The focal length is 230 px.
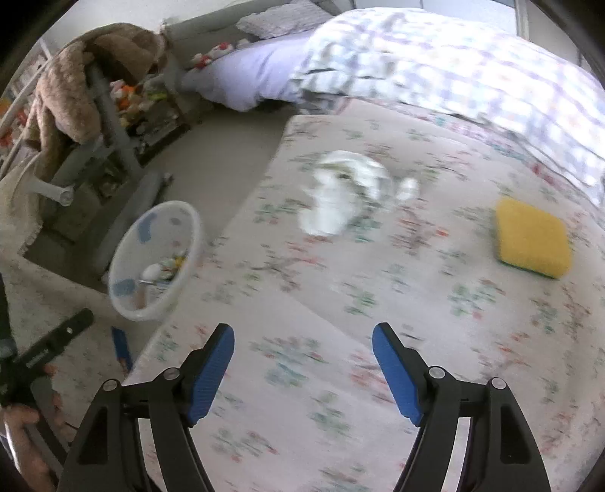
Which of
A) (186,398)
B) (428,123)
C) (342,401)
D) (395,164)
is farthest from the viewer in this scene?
(428,123)

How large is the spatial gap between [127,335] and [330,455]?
783 millimetres

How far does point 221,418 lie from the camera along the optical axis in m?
0.147

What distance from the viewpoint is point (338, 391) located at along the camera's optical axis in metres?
0.143

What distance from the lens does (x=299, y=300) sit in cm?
18.2

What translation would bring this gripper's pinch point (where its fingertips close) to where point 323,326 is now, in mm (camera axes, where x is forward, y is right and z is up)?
(39, 13, -8)

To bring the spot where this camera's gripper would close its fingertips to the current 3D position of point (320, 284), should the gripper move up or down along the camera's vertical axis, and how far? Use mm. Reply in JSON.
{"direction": "up", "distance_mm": 22}

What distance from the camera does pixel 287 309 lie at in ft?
0.594

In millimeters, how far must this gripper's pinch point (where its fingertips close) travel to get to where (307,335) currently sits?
41

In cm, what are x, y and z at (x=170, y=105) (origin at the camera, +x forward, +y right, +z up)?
(111.9, -92.3, 110.7)

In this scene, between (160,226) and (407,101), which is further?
(160,226)

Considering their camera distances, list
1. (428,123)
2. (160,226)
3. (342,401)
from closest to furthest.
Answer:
(342,401) < (428,123) < (160,226)

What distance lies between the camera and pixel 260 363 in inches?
6.48

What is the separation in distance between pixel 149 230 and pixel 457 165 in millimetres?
461

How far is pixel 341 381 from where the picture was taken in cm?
14.6

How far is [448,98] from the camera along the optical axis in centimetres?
21.0

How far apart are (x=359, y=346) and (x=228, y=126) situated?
4.355ft

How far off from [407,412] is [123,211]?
3.624 feet

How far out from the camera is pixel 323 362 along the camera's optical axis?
0.510 ft

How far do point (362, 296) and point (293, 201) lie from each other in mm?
122

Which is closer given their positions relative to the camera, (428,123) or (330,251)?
(330,251)

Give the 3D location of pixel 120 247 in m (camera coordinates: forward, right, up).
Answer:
(0.294, -0.303, 0.030)

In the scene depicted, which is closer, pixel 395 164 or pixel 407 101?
pixel 395 164

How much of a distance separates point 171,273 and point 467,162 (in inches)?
17.35

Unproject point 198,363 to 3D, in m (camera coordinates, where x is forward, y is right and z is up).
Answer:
(0.076, -0.040, -0.037)

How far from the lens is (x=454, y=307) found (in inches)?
5.85

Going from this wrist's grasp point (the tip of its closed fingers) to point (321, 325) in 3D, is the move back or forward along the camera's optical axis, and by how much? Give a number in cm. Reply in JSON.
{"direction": "forward", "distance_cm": 3.9}
